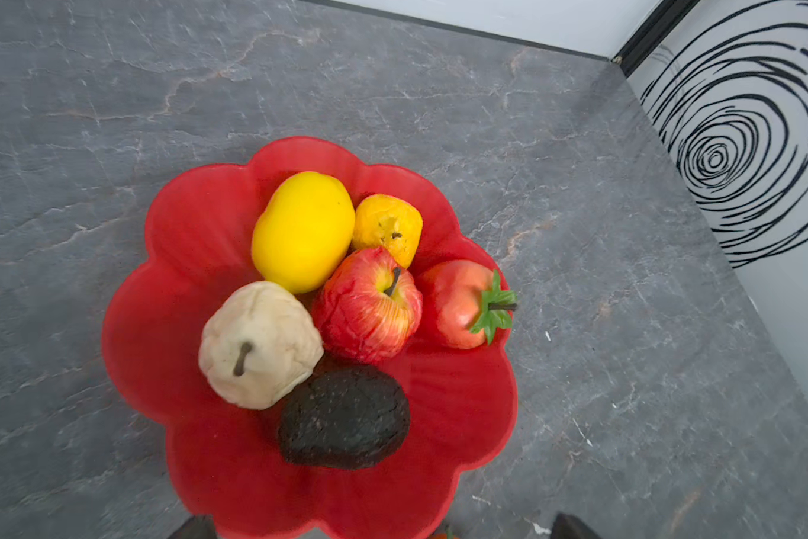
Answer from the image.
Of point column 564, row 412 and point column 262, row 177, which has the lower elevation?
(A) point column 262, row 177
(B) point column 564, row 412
B
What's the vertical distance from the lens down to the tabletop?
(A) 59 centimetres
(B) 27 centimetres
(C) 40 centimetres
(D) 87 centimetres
B
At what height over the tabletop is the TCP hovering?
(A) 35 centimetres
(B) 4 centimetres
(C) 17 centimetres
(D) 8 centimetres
C
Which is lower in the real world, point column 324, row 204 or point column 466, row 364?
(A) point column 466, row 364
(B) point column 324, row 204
A
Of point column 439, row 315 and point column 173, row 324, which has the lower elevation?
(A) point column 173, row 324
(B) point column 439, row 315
A
